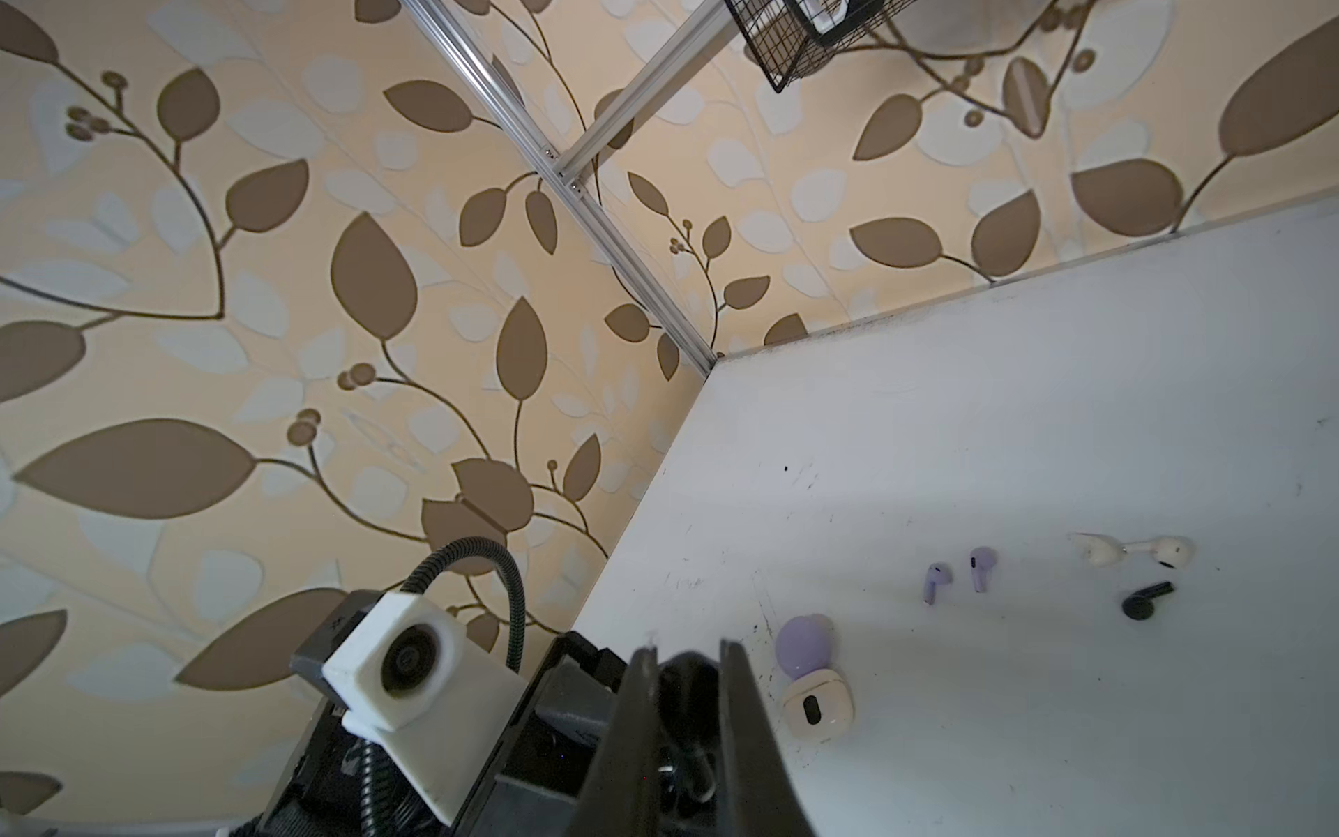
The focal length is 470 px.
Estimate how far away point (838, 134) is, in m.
0.562
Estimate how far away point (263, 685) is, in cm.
50.8
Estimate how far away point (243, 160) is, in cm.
54.2
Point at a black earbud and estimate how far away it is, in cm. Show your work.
Pixel: (1137, 605)
Edges: (1127, 615), (1171, 583)
Span in pixels = √((1171 − 1127)² + (615 − 583)²) = 54 px
True span ≈ 3.3 cm
Depth = focal length × true span / span in pixels = 470 × 3.3 / 54 = 28.7 cm
